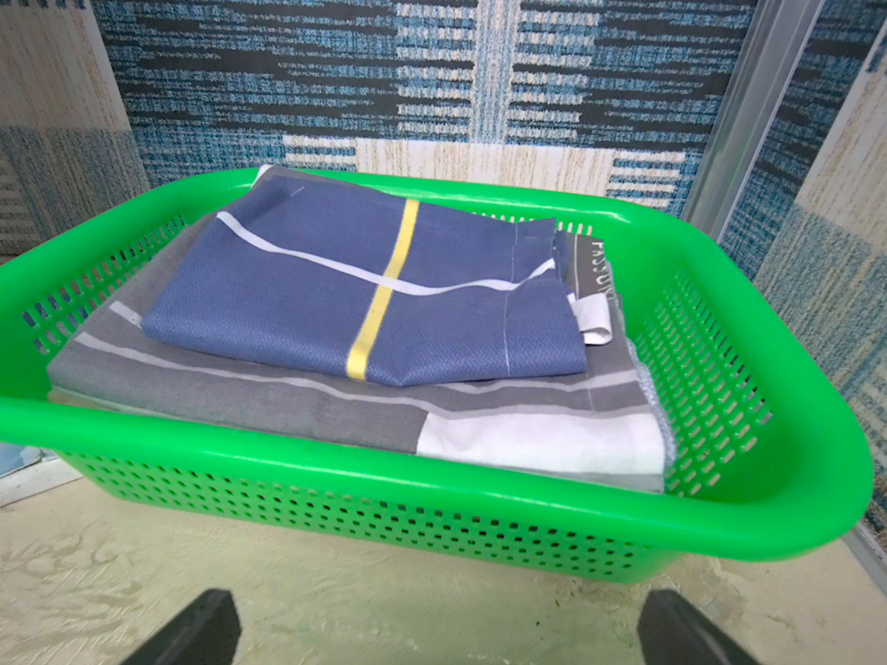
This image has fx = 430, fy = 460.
Right or left: which way to slide the gripper toward the basket at (297, 464)? Answer in a sentence. Answer: It's left for the basket at (297, 464).
In the hand cam, gripper up or down to aim squarely at the pillowcase at (351, 286)? Tell me briefly. Answer: Should be up.
Approach-axis distance from fingertips to the basket at (297, 464), please. Tell me briefly. Answer: 48 millimeters ahead.
How far should I advance the hand so its fingertips are level with the pillowcase at (351, 286)? Tell me briefly. Answer: 176 millimeters forward.
From the wrist camera view, is the pillowcase at (351, 286) on the gripper's left side? Reply YES or NO. Answer: YES
